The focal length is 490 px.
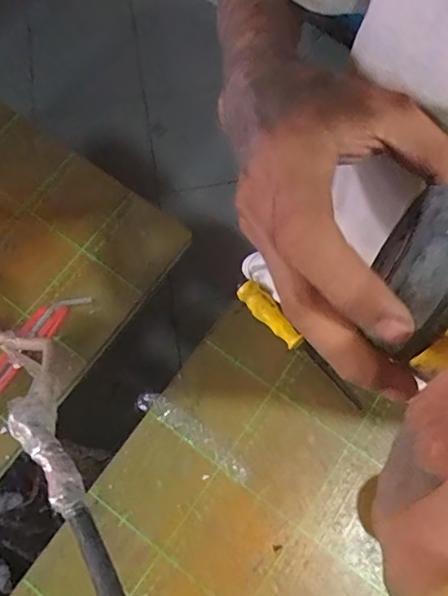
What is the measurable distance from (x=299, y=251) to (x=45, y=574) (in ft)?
1.67

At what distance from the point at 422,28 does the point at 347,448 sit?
1.438 ft

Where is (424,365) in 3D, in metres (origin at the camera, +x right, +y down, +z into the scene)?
(0.074, 0.025, 0.179)

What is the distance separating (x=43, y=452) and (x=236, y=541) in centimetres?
40.7

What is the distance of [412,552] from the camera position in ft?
0.29

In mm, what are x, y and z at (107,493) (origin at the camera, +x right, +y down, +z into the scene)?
(-124, 208, 530)

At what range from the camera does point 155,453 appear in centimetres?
54.5

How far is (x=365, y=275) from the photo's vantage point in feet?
0.51

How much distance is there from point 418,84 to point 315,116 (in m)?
0.07

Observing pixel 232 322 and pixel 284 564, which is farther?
pixel 232 322

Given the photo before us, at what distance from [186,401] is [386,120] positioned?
1.364 ft

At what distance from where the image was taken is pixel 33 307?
0.60 metres

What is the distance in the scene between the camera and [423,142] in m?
0.20

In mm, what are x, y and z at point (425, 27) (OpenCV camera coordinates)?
(89, -120, 212)

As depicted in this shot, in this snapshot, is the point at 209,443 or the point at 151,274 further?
the point at 151,274

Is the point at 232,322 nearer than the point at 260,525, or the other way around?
the point at 260,525

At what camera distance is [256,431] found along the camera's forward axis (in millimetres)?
548

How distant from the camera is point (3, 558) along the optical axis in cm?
109.3

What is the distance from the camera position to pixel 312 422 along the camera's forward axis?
1.808ft

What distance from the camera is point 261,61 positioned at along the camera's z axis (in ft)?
0.80

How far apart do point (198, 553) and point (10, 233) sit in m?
0.43
